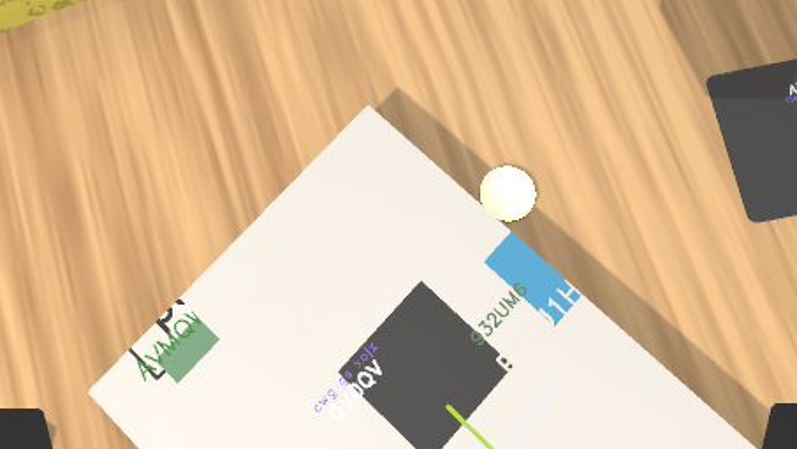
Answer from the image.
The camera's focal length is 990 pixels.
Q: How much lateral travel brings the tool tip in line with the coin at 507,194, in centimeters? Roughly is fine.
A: Right by 4 centimeters
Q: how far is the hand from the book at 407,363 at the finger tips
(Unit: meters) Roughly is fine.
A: 0.18 meters
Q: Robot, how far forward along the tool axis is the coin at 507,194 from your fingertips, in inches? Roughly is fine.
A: 7 inches
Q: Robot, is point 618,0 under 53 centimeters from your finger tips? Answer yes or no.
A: Yes
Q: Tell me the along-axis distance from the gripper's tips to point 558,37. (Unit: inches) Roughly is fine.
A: 9 inches
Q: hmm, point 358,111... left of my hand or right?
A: Left
